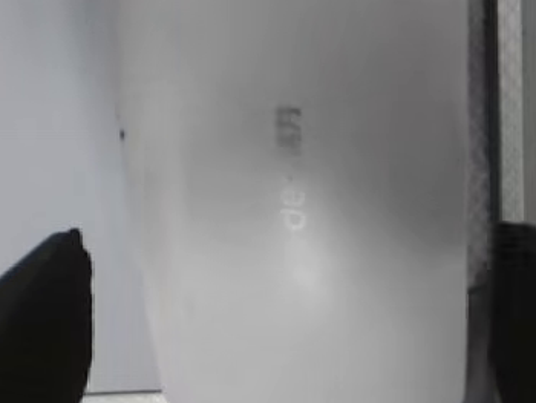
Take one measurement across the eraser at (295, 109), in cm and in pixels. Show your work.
Physical span ≈ 6.0 cm
Edges: (121, 111), (466, 109)
Span in the image = √((466 − 121)² + (111 − 109)²) = 345 px
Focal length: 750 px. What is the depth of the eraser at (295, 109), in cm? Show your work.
Depth = focal length × physical span / span in the image = 750 × 6.0 / 345 = 13.0 cm
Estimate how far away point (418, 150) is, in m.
0.131
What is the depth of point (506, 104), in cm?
15.8
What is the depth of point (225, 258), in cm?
13.9
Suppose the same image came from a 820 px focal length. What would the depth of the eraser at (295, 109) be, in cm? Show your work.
Depth = focal length × physical span / span in the image = 820 × 6.0 / 345 = 14.3 cm
